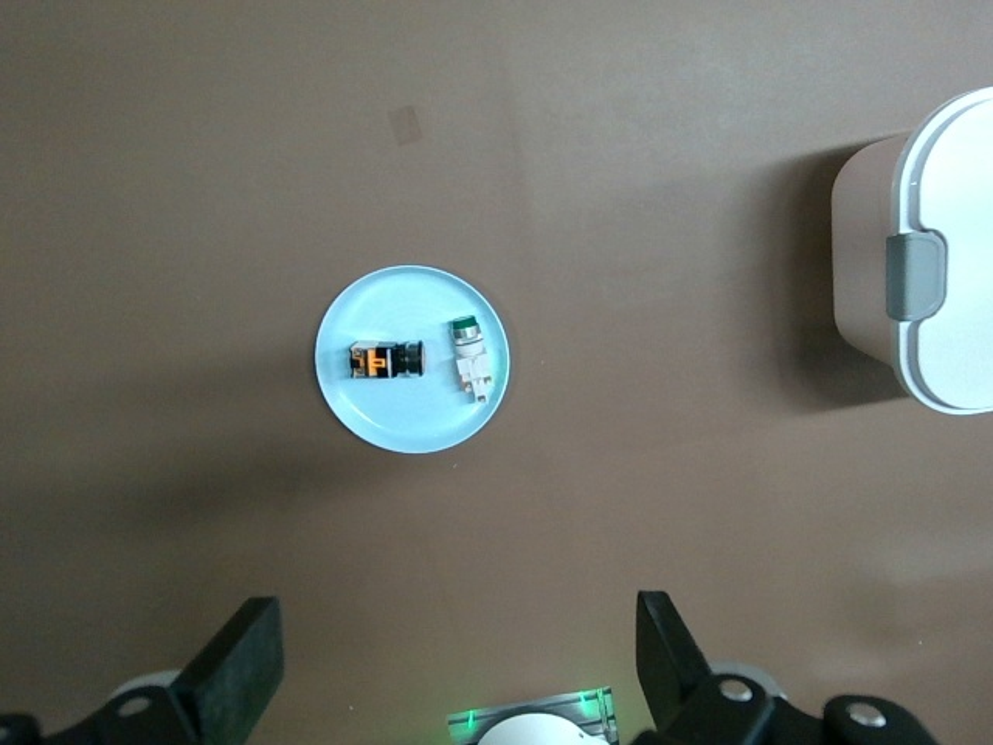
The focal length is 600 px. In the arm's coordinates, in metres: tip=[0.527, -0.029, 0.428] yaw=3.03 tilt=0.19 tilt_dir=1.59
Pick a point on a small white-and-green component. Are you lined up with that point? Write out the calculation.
Small white-and-green component: pixel (474, 353)
Going straight down, the gripper lands at: (479, 325)
Error right in the picture ≈ -0.005 m
Error up in the picture ≈ -0.024 m
Picture right, in the arm's axes = (cos(yaw), sin(yaw)) = (cos(3.03), sin(3.03)) = (-0.994, 0.111)
Picture up, in the arm's axes = (-sin(yaw), cos(yaw)) = (-0.111, -0.994)
Move = error right × picture right + error up × picture up = -0.005 × (-0.994, 0.111) + (-0.024) × (-0.111, -0.994) = (0.008, 0.023) m
New position = tip + move = (0.527, -0.029) + (0.008, 0.023) = (0.535, -0.006) m
Distance to move = √(0.008² + 0.023²) = 0.024 m
Lined up (within 0.02 m)? 0.024 ≥ 0.02, so no
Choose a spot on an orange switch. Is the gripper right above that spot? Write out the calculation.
Orange switch: pixel (385, 359)
Going straight down, the gripper lands at: (479, 325)
Error right in the picture ≈ -0.087 m
Error up in the picture ≈ -0.028 m
Picture right, in the arm's axes = (cos(yaw), sin(yaw)) = (cos(3.03), sin(3.03)) = (-0.994, 0.111)
Picture up, in the arm's axes = (-sin(yaw), cos(yaw)) = (-0.111, -0.994)
Move = error right × picture right + error up × picture up = -0.087 × (-0.994, 0.111) + (-0.028) × (-0.111, -0.994) = (0.090, 0.018) m
New position = tip + move = (0.527, -0.029) + (0.090, 0.018) = (0.617, -0.011) m
Distance to move = √(0.090² + 0.018²) = 0.092 m
Lined up (within 0.02 m)? 0.092 ≥ 0.02, so no
